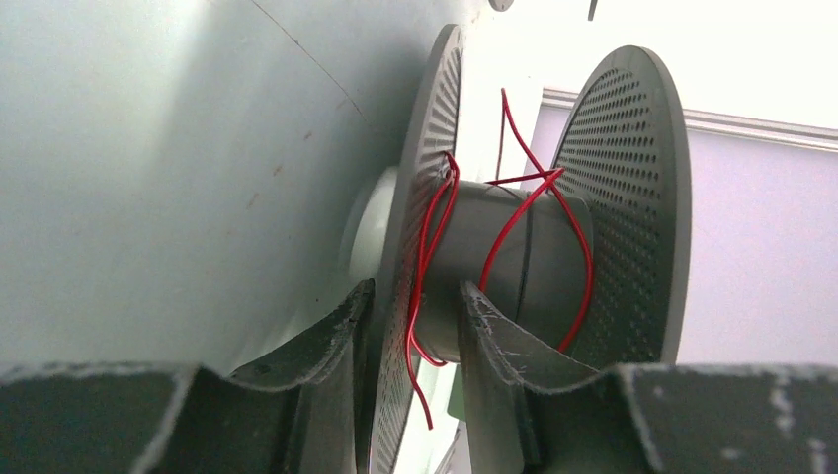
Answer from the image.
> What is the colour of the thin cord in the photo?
Red
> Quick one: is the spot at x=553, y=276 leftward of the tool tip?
no
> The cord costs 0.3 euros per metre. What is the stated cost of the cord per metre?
0.3 euros per metre
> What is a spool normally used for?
A spool is normally used for winding and storing flexible material such as thread, wire or cord.
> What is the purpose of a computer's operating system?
An operating system manages a computer's hardware and provides services for the programs that run on it.
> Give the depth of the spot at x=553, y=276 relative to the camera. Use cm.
16.9
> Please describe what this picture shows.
The picture shows black gripper fingers near a grey spool with perforated flanges and a loose red cord around its core, against a pale surface.
